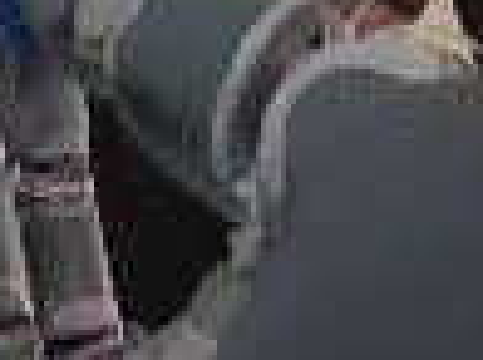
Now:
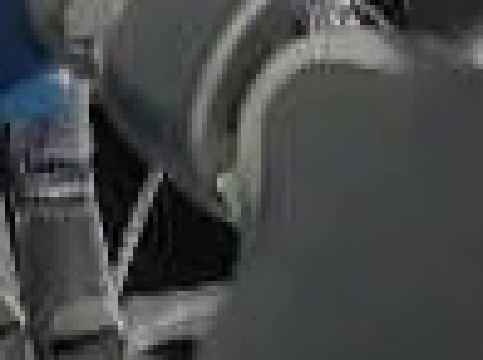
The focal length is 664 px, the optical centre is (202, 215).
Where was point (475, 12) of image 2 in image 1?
out of view
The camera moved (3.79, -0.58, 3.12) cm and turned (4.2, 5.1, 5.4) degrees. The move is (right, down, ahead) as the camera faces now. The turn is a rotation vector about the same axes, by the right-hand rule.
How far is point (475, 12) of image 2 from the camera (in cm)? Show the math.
Same point in image 1: out of view, so can't triangulate
Depth by eye ~ 145.3 cm
